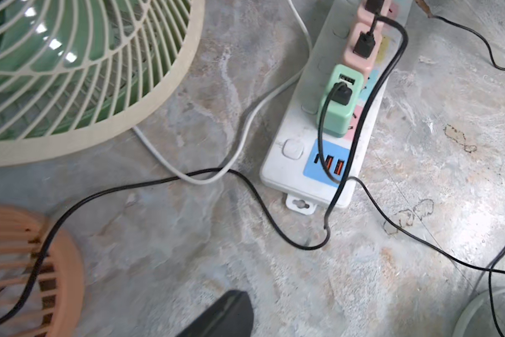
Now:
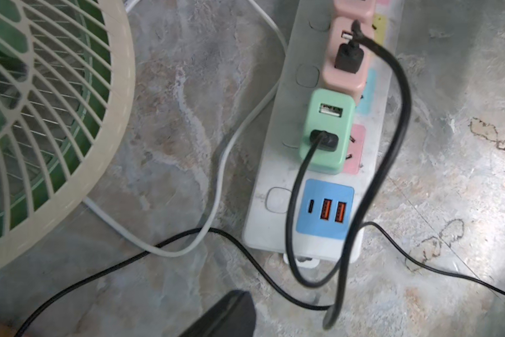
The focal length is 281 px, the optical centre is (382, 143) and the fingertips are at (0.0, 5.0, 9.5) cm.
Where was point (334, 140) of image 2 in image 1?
[348, 93]
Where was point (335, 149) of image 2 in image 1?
[347, 103]
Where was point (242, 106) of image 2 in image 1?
[270, 84]
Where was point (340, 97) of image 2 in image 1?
[354, 72]
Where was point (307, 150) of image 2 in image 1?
[327, 102]
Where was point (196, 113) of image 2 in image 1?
[234, 82]
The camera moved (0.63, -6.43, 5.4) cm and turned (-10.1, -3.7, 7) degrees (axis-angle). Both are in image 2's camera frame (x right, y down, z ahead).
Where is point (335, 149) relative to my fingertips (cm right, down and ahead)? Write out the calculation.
Same point in image 1: (347, 103)
Lens distortion: small
With the camera's turn undone = (347, 103) rotated by (10.1, 3.7, -7) degrees = (356, 55)
Parallax in y = 55 - 149 = -94 px
Pixels from centre = 55 - 143 = -88 px
Depth = (focal length * move down - pixels from centre * move ahead) / parallax = (281 * (-6.43) - (-88) * 5.4) / (-94) = (-1806.83 - (-475.2)) / (-94) = -1331.63 / (-94) = 14.2 cm
Right of the camera = (x - centre x) * depth / focal length = (335 - 382) * 14.2 / 281 = -2.4 cm
Down from the camera = (y - centre y) * depth / focal length = (149 - 143) * 14.2 / 281 = 0.3 cm
Offset = (right, down, depth) - fingertips = (-2.4, 0.3, 14.2) - (0.0, 5.0, 9.5) = (-2.4, -4.7, 4.7) cm
Would the fingertips close on that exact spot? no
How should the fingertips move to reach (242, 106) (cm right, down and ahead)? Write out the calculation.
Same point in image 1: (270, 84)
Lens distortion: small
With the camera's turn undone = (270, 84) rotated by (10.1, 3.7, -7) degrees = (276, 46)
Parallax in y = 46 - 106 = -60 px
Pixels from centre = 46 - 143 = -97 px
Depth = (focal length * move down - pixels from centre * move ahead) / parallax = (281 * (-6.43) - (-97) * 5.4) / (-60) = (-1806.83 - (-523.8)) / (-60) = -1283.03 / (-60) = 21.4 cm
Right of the camera = (x - centre x) * depth / focal length = (242 - 382) * 21.4 / 281 = -10.7 cm
Down from the camera = (y - centre y) * depth / focal length = (106 - 143) * 21.4 / 281 = -2.8 cm
Offset = (right, down, depth) - fingertips = (-10.7, -2.8, 21.4) - (0.0, 5.0, 9.5) = (-10.7, -7.8, 11.9) cm
Would the fingertips close on that exact spot? no
